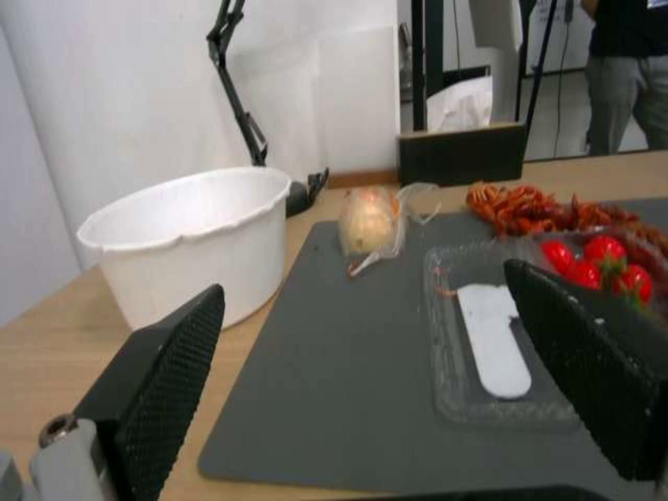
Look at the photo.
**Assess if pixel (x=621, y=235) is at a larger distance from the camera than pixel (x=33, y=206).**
No

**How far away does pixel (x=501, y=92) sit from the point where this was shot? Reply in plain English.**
Its depth is about 2386 mm.

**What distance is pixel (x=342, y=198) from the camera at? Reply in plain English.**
It's 677 mm away.

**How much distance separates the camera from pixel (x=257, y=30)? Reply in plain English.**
Roughly 725 mm.

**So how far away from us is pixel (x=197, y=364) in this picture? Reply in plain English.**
Approximately 102 mm.

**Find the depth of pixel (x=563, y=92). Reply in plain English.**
Depth: 2294 mm.

